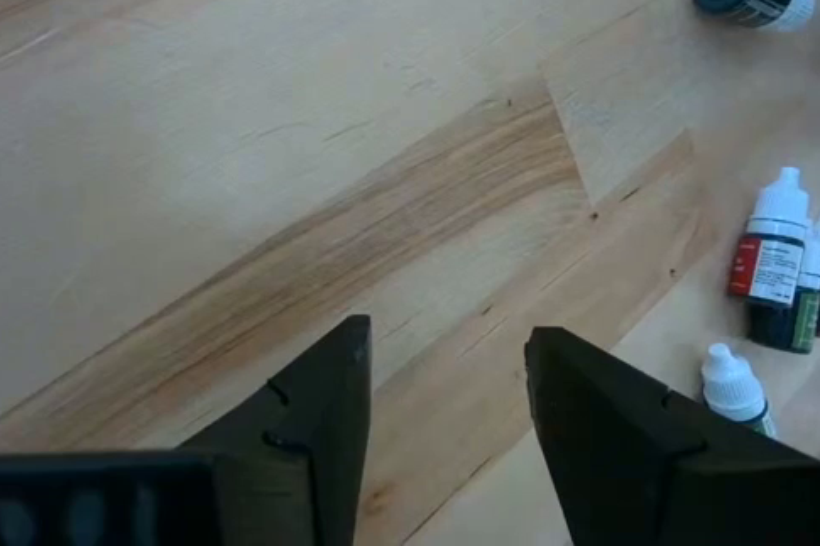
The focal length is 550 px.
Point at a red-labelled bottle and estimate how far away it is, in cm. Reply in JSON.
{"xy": [766, 264], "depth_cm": 18.0}
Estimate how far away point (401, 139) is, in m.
0.123
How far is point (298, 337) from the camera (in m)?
0.117
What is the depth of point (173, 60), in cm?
9.8
